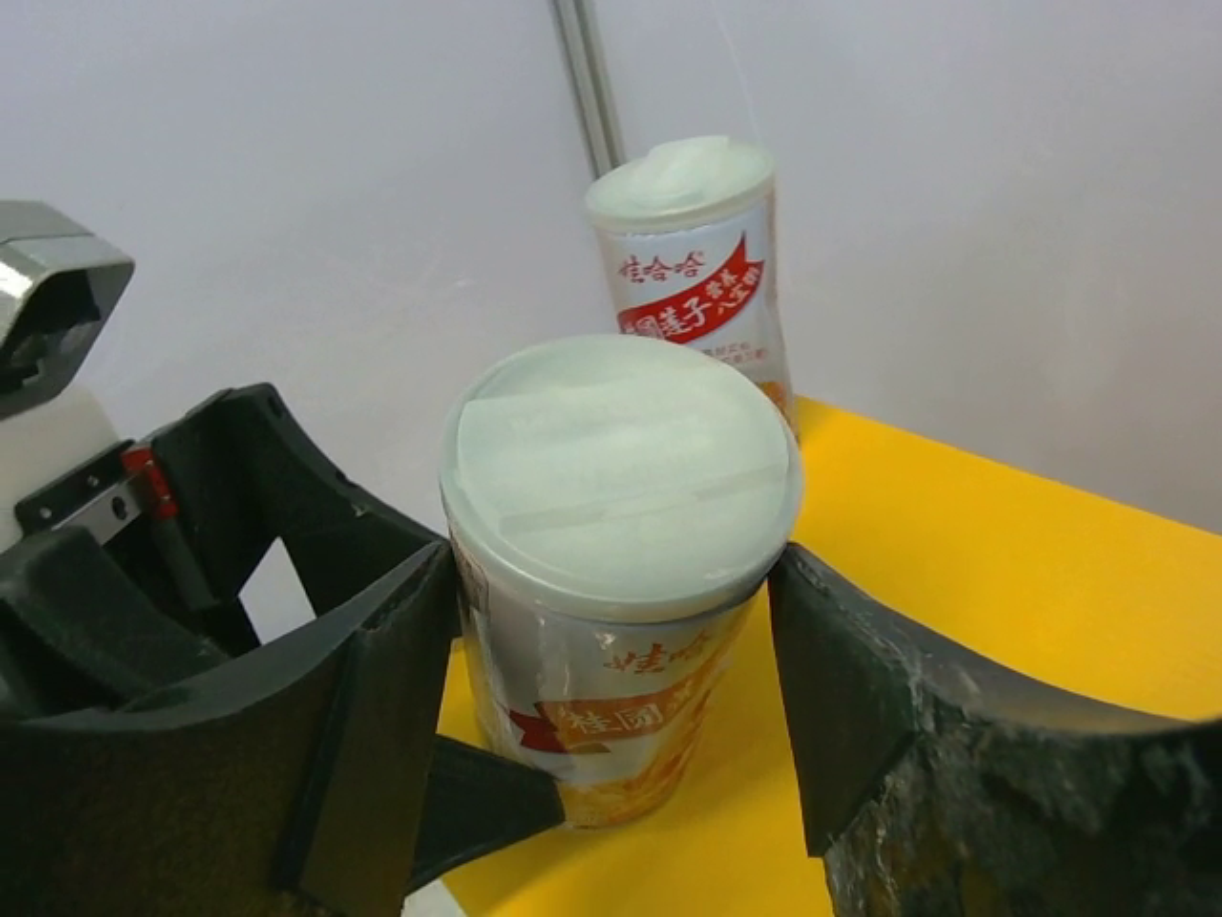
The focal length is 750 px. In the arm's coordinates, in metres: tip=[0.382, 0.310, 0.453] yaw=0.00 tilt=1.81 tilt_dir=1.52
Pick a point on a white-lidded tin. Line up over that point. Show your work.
White-lidded tin: at (621, 476)
Spot straight below the gripper: (614, 560)
Offset right in the image ≈ 0.008 m
Offset up in the image ≈ -0.011 m, after correcting for the viewing angle (in raw pixels, the point is above the landing spot)
Image right, in the arm's axes = (cos(yaw), sin(yaw)) = (cos(0.00), sin(0.00)) = (1.000, 0.000)
Image up, in the arm's axes = (-sin(yaw), cos(yaw)) = (0.000, 1.000)
Move = offset right * image right + offset up * image up = 0.008 * (1.000, 0.000) + (-0.011) * (0.000, 1.000) = (0.008, -0.011) m
Target = tip + move = (0.382, 0.310) + (0.008, -0.011) = (0.390, 0.299) m
Distance to move = sqrt(0.008^2 + (-0.011)^2) = 0.014 m
Lined up before the move (within 0.02 m)? 0.014 < 0.02, so yes
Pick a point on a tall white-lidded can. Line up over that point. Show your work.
Tall white-lidded can: at (684, 220)
Spot straight below the gripper: (614, 560)
Offset right in the image ≈ 0.027 m
Offset up in the image ≈ 0.130 m
Image right, in the arm's axes = (cos(yaw), sin(yaw)) = (cos(0.00), sin(0.00)) = (1.000, 0.000)
Image up, in the arm's axes = (-sin(yaw), cos(yaw)) = (0.000, 1.000)
Move = offset right * image right + offset up * image up = 0.027 * (1.000, 0.000) + 0.130 * (0.000, 1.000) = (0.027, 0.130) m
Target = tip + move = (0.382, 0.310) + (0.027, 0.130) = (0.409, 0.440) m
Distance to move = sqrt(0.027^2 + 0.130^2) = 0.133 m
Lined up before the move (within 0.02 m)? 0.133 >= 0.02, so no
